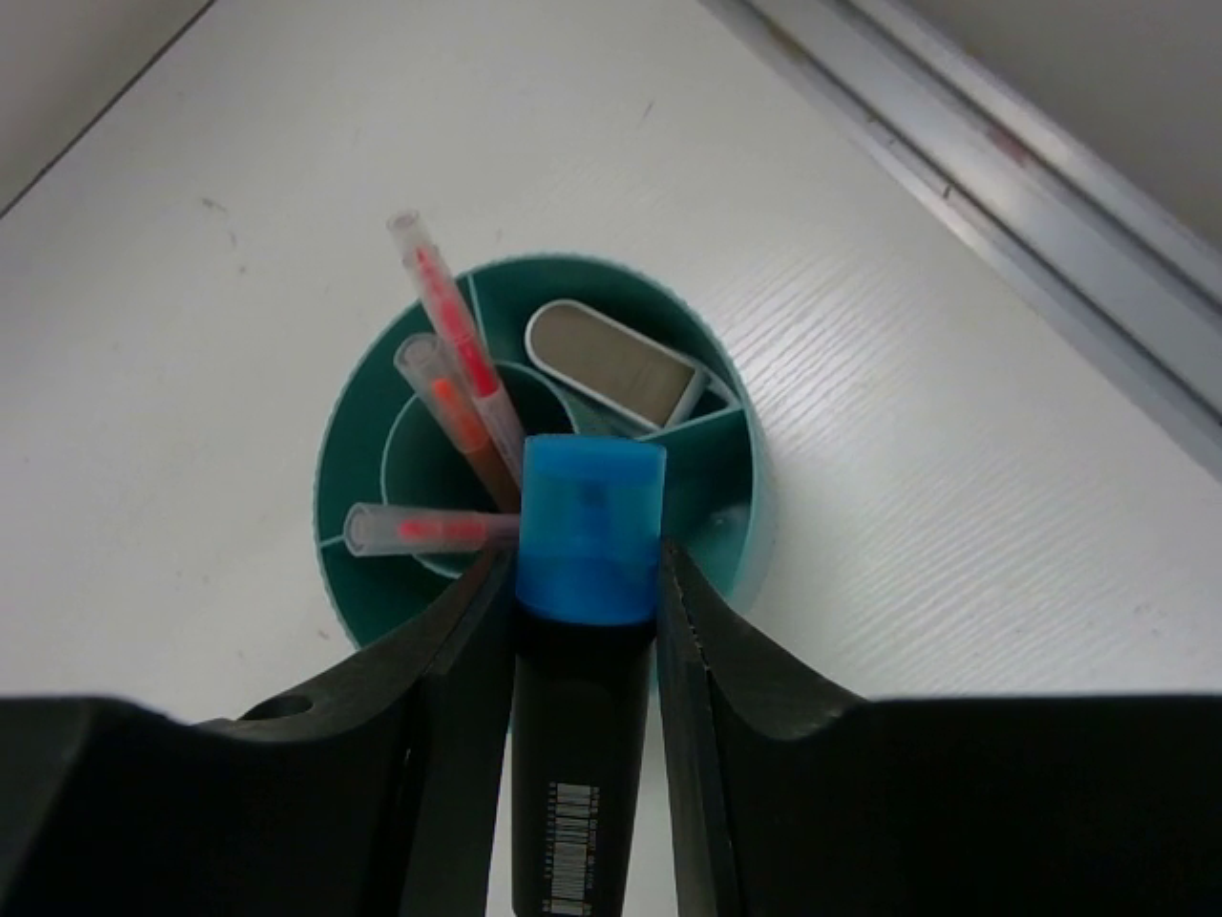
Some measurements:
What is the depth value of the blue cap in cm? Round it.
About 13 cm.
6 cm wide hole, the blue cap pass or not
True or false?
True.
